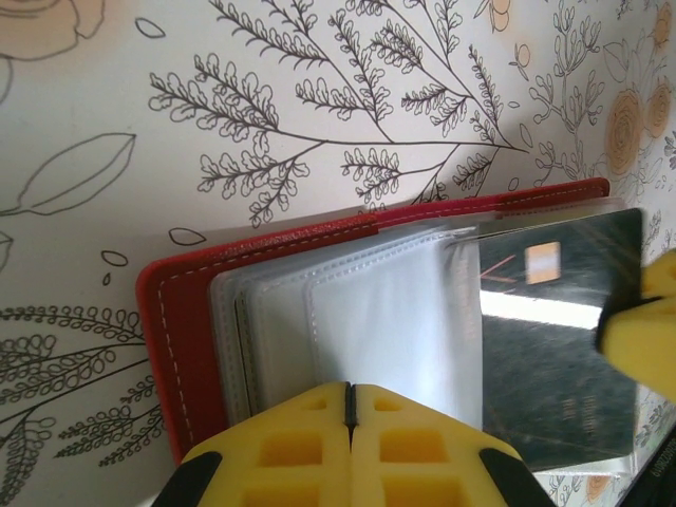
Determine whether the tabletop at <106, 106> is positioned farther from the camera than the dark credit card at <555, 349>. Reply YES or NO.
NO
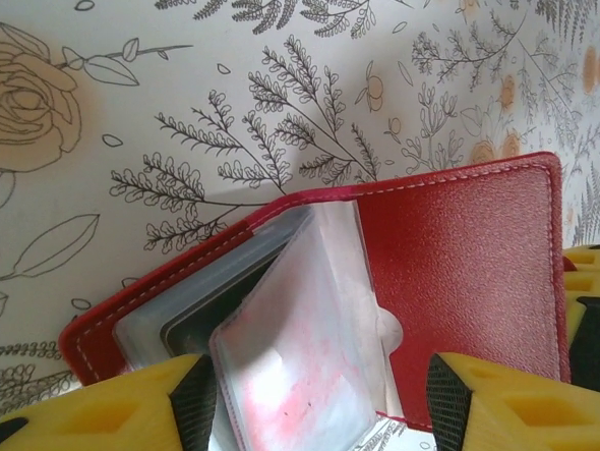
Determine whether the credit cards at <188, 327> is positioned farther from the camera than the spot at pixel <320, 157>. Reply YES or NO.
NO
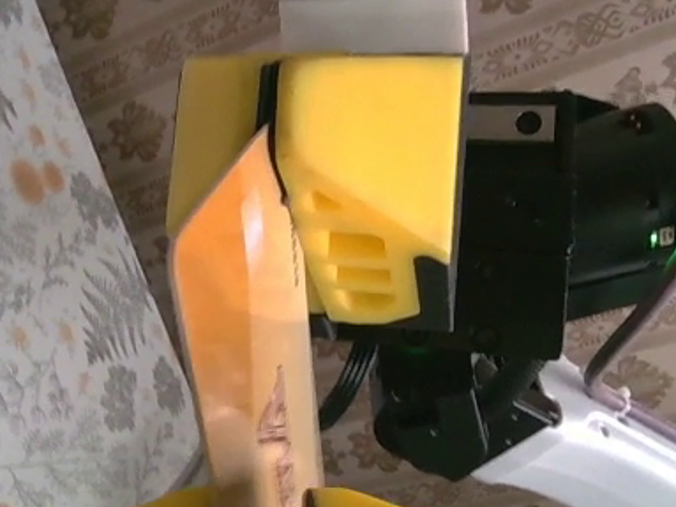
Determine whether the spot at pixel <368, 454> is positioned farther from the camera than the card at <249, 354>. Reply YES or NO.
YES
